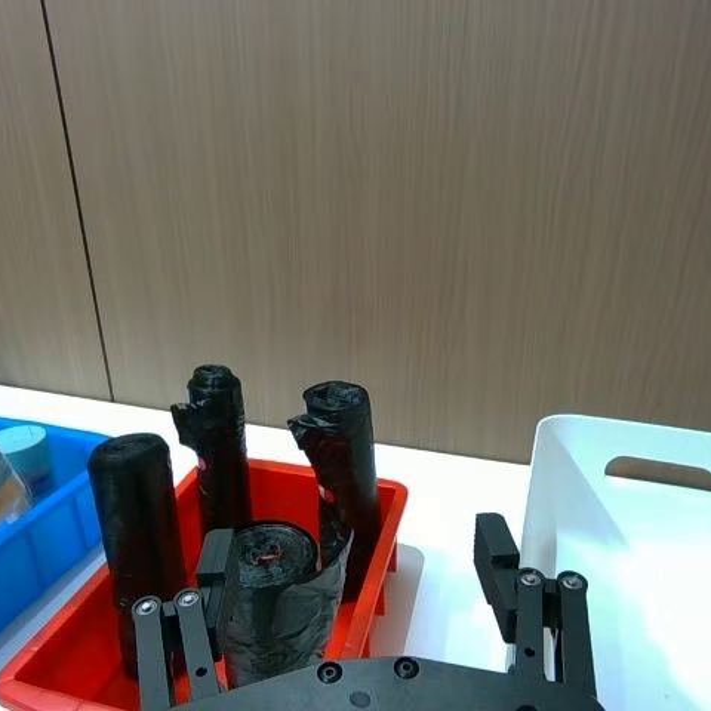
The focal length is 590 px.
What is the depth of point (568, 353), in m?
0.564
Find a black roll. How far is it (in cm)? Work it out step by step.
Location: (129, 467)
Opposite edges: (107, 559), (180, 547)
Apparent size = sqrt((180 - 107)**2 + (559 - 547)**2) = 74 px
Real size ~ 4.1 cm
Distance from the camera = focal length * real size / apparent size = 590 * 4.1 / 74 = 32.7 cm
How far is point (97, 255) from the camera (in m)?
0.687
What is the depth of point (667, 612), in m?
0.427
